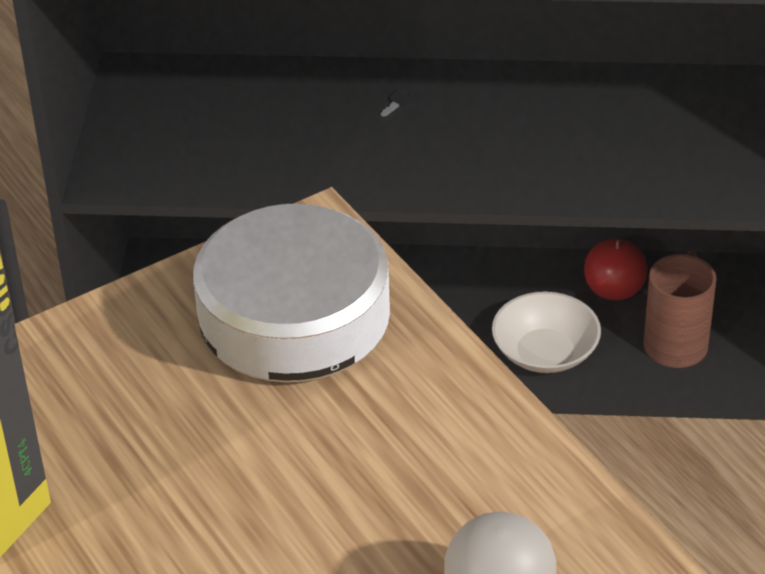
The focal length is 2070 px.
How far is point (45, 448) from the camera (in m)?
0.868
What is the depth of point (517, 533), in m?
0.774
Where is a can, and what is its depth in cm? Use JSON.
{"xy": [292, 292], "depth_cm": 88.2}
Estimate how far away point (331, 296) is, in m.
0.880
